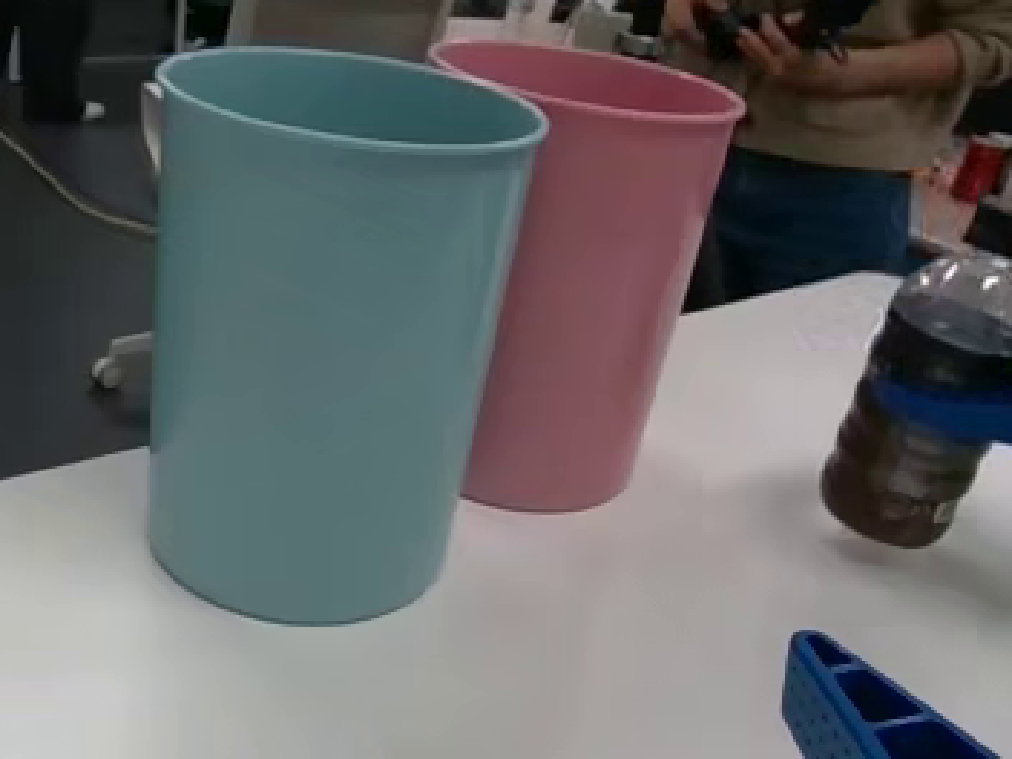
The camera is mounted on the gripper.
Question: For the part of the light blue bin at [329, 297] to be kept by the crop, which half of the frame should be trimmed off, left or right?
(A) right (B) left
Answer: (A) right

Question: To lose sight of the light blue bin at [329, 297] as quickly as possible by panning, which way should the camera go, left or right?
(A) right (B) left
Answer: (A) right

